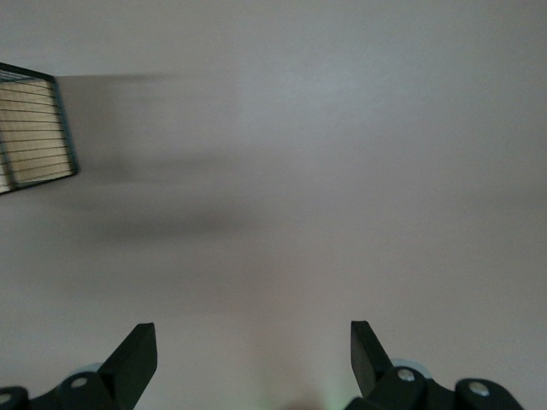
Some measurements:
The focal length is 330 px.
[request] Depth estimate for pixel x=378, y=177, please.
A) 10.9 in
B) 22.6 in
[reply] B
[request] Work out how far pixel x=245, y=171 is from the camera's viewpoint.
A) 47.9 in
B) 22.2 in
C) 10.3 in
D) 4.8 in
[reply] B
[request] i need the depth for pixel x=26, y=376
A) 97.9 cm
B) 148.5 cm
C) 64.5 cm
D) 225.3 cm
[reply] C
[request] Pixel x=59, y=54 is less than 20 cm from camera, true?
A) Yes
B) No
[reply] B
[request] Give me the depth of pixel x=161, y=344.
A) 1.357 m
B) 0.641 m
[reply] B
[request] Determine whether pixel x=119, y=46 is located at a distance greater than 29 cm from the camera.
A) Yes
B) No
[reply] A
